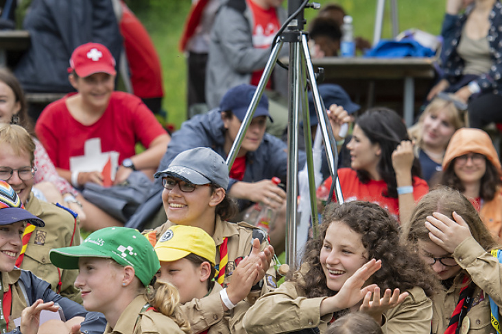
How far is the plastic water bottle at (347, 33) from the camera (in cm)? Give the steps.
Endpoints: (347, 14), (347, 57)
Real size: about 41.9 cm
Apparent size = 57 - 14 = 43 px
Focal length: about 2120 px
Distance = focal length * real size / apparent size = 2120 * 41.9 / 43 = 2065.8 cm
